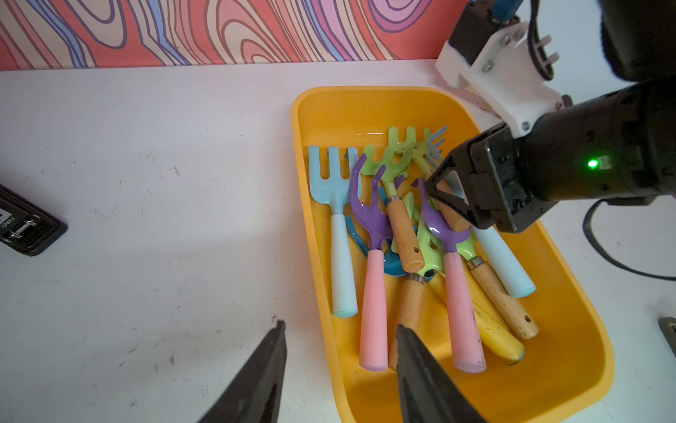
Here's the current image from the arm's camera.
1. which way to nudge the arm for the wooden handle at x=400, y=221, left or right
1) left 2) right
2
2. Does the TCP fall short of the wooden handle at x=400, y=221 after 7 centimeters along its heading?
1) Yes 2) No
1
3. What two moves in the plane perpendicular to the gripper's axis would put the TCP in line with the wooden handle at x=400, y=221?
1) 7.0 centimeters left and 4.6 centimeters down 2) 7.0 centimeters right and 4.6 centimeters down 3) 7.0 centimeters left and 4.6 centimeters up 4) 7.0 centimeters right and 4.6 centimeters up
2
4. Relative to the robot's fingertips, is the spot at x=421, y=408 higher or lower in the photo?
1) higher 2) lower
2
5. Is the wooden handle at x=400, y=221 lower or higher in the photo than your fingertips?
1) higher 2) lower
1
